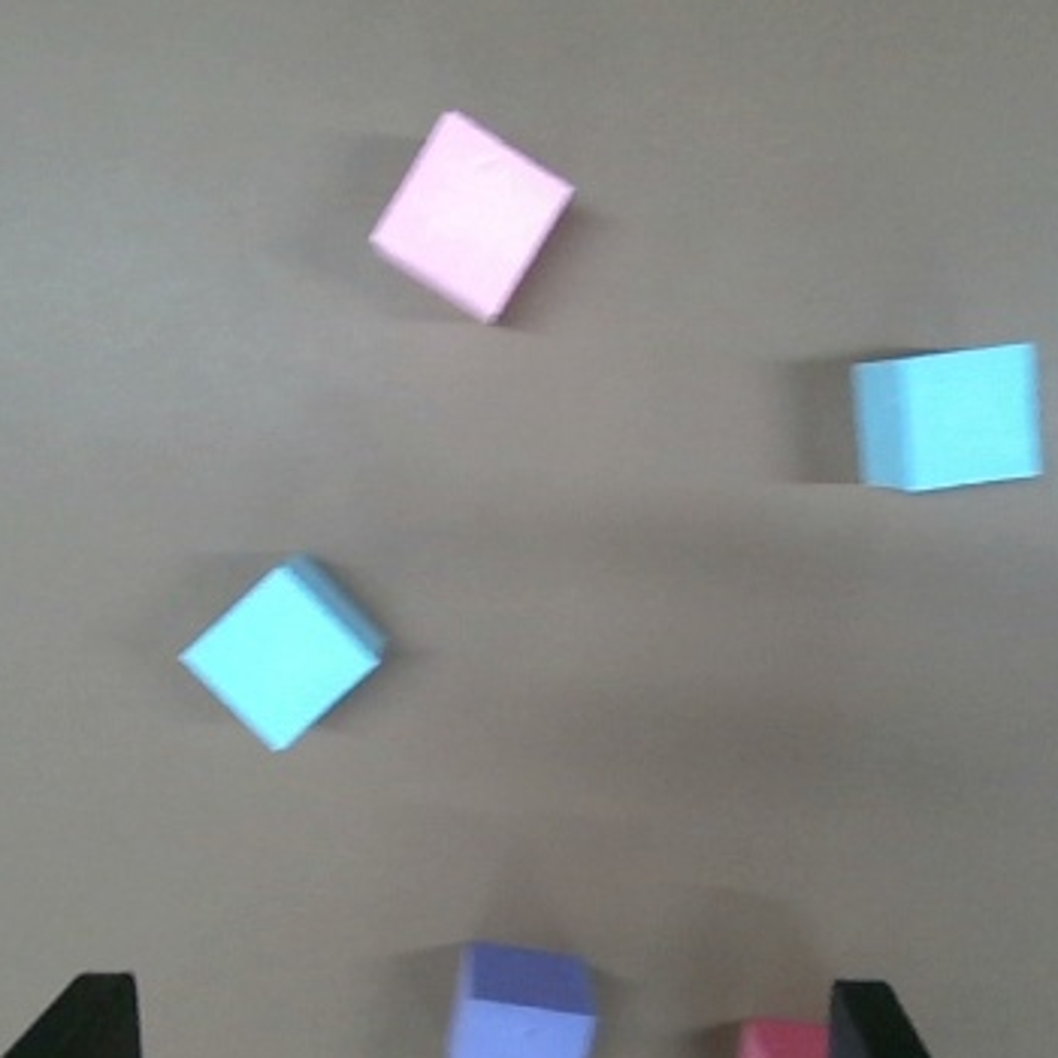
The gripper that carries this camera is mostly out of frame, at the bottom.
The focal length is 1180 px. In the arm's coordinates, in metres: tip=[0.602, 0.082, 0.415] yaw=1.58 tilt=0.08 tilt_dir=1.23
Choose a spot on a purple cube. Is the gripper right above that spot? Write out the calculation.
Purple cube: pixel (521, 1029)
Spot straight below the gripper: (471, 634)
Gap right in the image ~ 0.019 m
Gap up in the image ~ -0.182 m
Image right, in the arm's axes = (cos(yaw), sin(yaw)) = (cos(1.58), sin(1.58)) = (-0.009, 1.000)
Image up, in the arm's axes = (-sin(yaw), cos(yaw)) = (-1.000, -0.009)
Move = gap right * image right + gap up * image up = 0.019 * (-0.009, 1.000) + (-0.182) * (-1.000, -0.009) = (0.182, 0.021) m
Goal = tip + move = (0.602, 0.082) + (0.182, 0.021) = (0.784, 0.103) m
Distance to move = sqrt(0.182**2 + 0.021**2) = 0.183 m
Lined up (within 0.02 m)? 0.183 >= 0.02, so no
